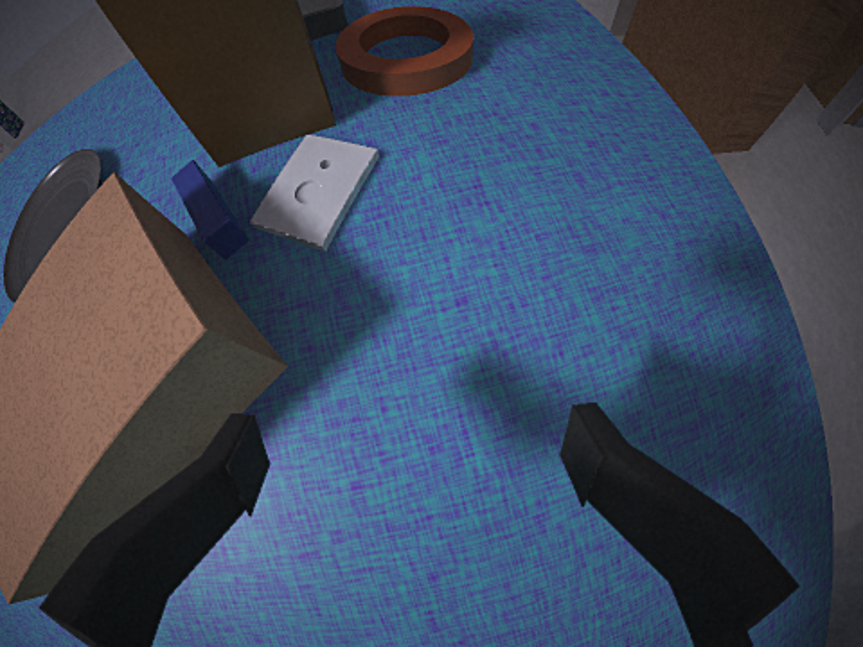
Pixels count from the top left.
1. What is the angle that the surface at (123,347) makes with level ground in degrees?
0
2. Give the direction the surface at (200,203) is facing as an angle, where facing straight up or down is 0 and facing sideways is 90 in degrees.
0
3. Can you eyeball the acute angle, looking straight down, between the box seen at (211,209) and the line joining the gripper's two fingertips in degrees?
53
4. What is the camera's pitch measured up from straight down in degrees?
16
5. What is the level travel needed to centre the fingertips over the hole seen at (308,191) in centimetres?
16.8
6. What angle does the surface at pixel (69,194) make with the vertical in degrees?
89
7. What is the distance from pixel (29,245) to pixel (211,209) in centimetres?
30.4
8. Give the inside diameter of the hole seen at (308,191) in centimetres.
1.9
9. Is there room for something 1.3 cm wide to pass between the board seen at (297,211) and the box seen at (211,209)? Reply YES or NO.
NO.
